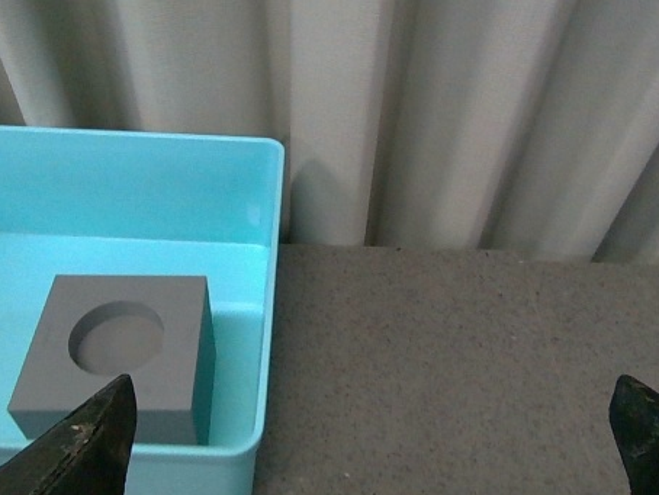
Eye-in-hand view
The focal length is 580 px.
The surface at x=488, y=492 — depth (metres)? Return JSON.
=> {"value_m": 0.346}
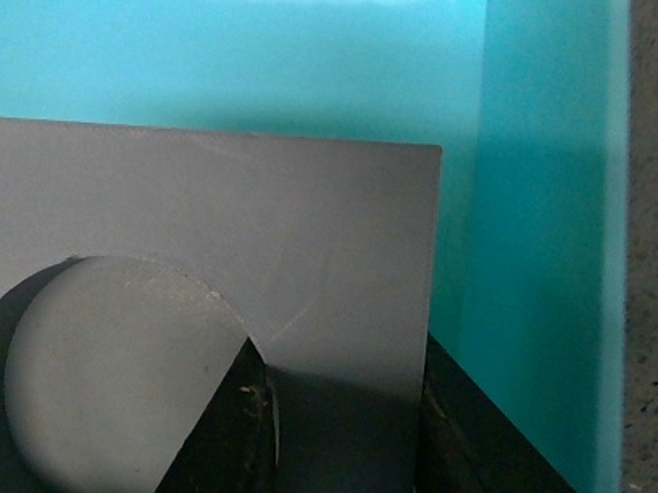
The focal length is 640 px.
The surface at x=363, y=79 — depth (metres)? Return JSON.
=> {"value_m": 0.239}
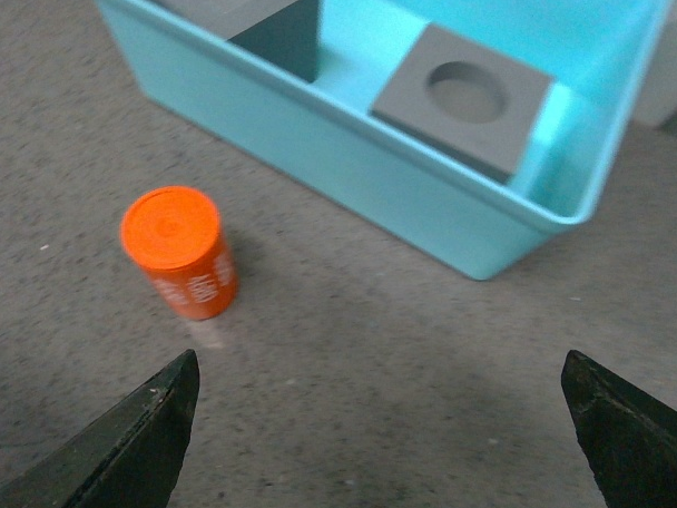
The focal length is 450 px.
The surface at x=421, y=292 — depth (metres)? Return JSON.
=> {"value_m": 0.293}
